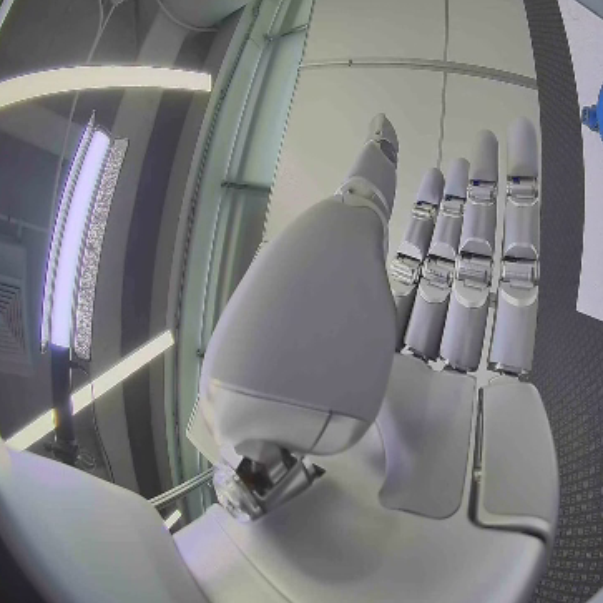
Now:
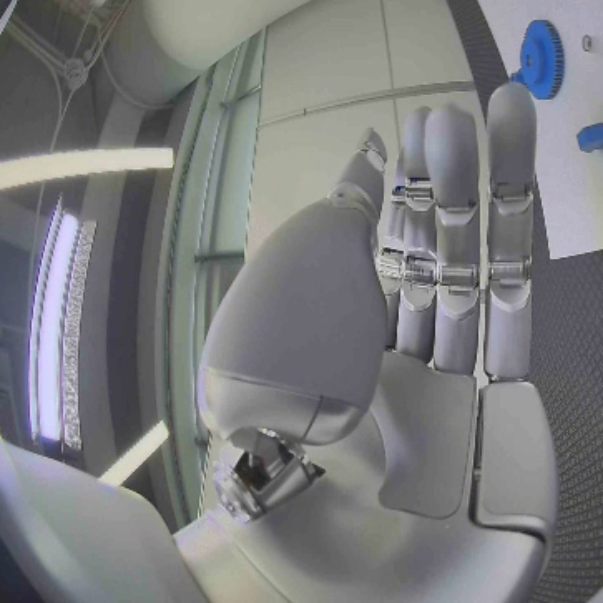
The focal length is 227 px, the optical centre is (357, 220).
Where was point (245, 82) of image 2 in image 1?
[292, 18]
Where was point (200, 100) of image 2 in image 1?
[244, 29]
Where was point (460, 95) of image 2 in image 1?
[519, 90]
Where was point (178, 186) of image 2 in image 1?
[213, 111]
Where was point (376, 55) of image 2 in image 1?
[433, 22]
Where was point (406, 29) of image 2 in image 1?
[468, 2]
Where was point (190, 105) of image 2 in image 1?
[233, 32]
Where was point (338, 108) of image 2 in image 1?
[385, 67]
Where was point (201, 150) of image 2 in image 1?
[240, 79]
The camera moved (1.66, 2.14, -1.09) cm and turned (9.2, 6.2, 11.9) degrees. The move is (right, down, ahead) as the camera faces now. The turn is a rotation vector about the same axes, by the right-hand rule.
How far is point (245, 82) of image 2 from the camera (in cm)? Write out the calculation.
Same point in image 1: (292, 18)
Lens distortion: too large to triangulate
Depth by eye ≈ 169.8 cm
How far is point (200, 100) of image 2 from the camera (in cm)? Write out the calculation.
Same point in image 1: (244, 29)
Lens distortion: too large to triangulate
Depth by eye ≈ 165.5 cm
